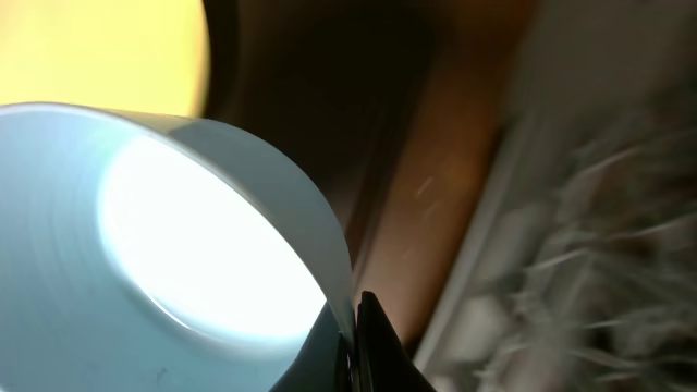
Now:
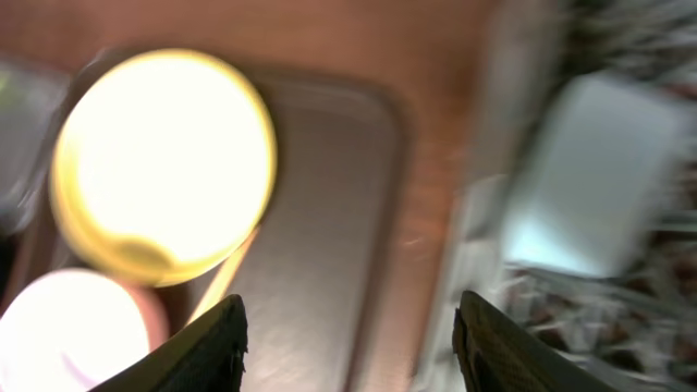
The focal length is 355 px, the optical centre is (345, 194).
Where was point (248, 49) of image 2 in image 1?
out of view
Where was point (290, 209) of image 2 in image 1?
[240, 117]
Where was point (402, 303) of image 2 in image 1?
[396, 266]
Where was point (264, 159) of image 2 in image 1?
[193, 28]
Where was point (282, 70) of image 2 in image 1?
out of view
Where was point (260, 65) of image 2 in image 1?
out of view
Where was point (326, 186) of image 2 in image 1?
[297, 85]
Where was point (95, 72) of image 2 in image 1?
out of view
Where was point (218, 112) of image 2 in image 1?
out of view
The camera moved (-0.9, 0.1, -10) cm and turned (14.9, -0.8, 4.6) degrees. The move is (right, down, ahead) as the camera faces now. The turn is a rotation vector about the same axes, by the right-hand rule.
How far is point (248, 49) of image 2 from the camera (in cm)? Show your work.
Match in image 1: out of view, so can't triangulate
Depth: about 30.8 cm
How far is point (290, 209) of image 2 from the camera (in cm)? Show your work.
Match in image 1: (240, 117)
Lens distortion: small
With the camera's turn undone = (240, 117) rotated by (-14.9, 0.8, -4.6) degrees = (245, 219)
Shift in x = 245 - 290 = -45 px
Pixels from centre = 245 - 345 = -100 px
Depth = (focal length * move right - pixels from centre * move ahead) / shift = (355 * (-0.9) - (-100) * (-10)) / (-45) = (-319.5 - 1000) / (-45) = -1319.5 / (-45) = 29.3 cm
